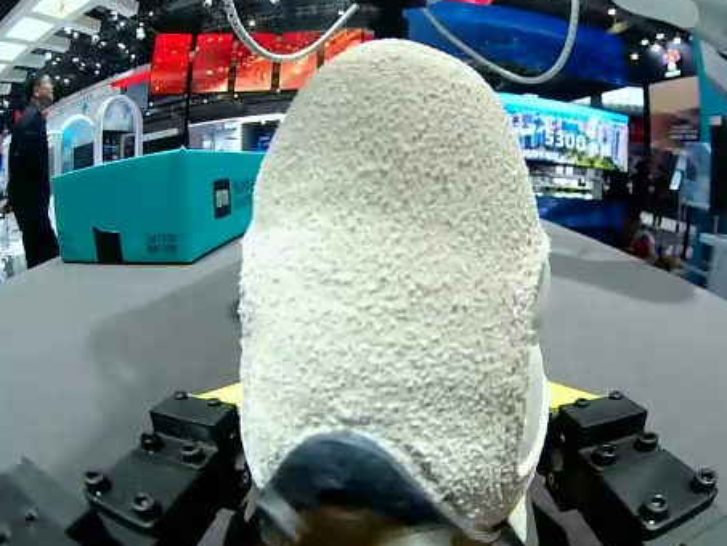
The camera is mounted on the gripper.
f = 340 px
Q1. What's the depth to point column 164, row 164?
A1. Approximately 35 centimetres.

Q2. how far between point column 164, row 164 and point column 645, row 463
A2. They're about 46 centimetres apart.

Q3. Find the depth of point column 645, row 463.
A3. I'd say 4 centimetres.

Q4. how far is it point column 666, row 260 to point column 499, row 21
A4. Roughly 286 centimetres in a straight line.

Q5. Give me the depth of point column 267, row 4.
A5. About 386 centimetres.

Q6. Does point column 499, row 21 sit beyond the 550 centimetres mark from the camera? Write 1 for yes and 0 for no.
A6. 0

Q7. Point column 666, row 260 and point column 175, row 101: which one is nearer to the camera?
A7. Looks like point column 666, row 260.

